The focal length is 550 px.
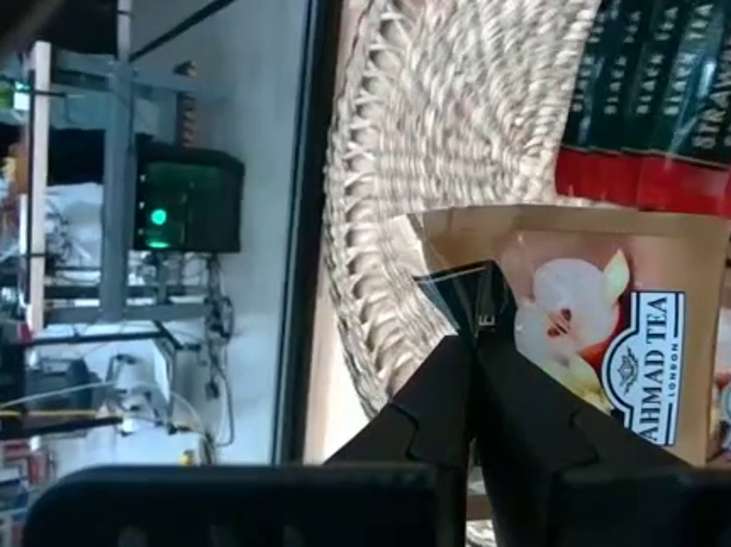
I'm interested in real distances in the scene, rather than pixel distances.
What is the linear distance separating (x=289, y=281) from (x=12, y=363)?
2.724 metres

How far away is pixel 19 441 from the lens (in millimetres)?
2713

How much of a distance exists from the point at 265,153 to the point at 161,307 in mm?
879

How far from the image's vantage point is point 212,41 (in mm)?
3047

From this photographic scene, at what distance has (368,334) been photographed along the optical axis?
339 mm

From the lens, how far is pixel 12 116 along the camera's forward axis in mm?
2427

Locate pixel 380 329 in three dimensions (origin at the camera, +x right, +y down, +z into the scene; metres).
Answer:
(0.010, 0.033, 0.330)

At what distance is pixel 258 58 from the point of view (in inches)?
101.54

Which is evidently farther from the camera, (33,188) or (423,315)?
(33,188)

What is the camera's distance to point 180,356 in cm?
292.4

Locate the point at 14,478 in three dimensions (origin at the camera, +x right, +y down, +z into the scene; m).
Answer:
(-1.627, 0.957, 2.747)

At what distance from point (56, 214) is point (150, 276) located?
0.459m

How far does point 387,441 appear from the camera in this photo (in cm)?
6.5

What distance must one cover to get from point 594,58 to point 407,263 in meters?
0.190

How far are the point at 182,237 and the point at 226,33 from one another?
115.0 centimetres

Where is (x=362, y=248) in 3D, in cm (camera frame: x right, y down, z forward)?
(-0.1, -1.6, 34.8)

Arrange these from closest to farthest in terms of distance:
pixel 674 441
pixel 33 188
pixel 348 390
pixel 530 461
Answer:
pixel 530 461 < pixel 674 441 < pixel 348 390 < pixel 33 188

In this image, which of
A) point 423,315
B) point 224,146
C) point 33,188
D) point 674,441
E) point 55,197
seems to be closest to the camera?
point 674,441

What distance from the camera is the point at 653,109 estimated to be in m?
0.118

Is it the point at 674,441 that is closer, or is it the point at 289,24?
the point at 674,441

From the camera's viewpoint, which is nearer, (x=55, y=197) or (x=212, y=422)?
(x=55, y=197)

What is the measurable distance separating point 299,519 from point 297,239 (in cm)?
36.2

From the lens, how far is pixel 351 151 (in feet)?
1.172
